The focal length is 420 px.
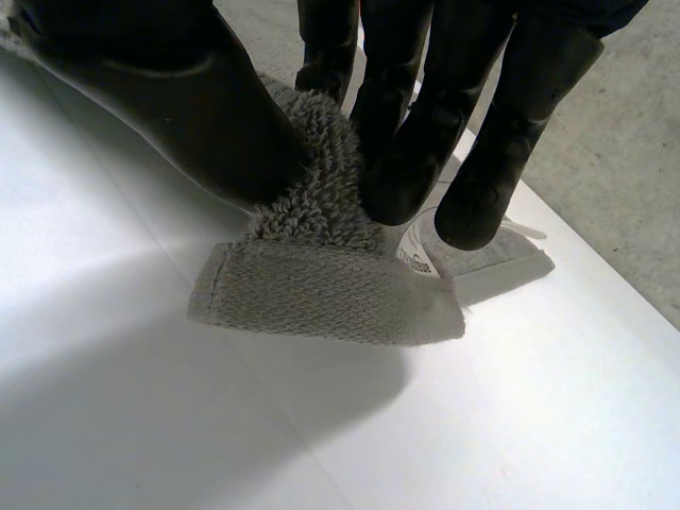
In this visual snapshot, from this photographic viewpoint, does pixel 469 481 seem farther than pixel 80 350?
Yes

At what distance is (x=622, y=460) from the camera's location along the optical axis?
0.780 feet

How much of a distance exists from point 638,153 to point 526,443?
0.463 meters

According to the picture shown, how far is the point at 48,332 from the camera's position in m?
0.119

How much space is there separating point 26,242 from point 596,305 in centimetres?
43.9

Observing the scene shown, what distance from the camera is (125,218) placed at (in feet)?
0.511

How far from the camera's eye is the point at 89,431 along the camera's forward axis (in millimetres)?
109

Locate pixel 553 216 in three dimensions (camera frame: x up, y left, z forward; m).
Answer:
(0.047, -0.285, 0.548)

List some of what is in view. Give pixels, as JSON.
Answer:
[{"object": "small label", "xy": [418, 259]}]

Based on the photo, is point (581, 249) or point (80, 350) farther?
point (581, 249)

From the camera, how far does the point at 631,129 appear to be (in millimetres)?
504

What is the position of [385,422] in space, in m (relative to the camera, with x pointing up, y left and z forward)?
(-0.066, -0.019, 0.162)

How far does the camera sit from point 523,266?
1.159ft

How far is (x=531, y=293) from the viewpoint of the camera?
1.062 feet

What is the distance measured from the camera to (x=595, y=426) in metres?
0.245

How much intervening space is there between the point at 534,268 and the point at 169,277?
31.4cm

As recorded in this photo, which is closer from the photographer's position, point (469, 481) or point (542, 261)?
point (469, 481)

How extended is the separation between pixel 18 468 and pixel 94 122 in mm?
136
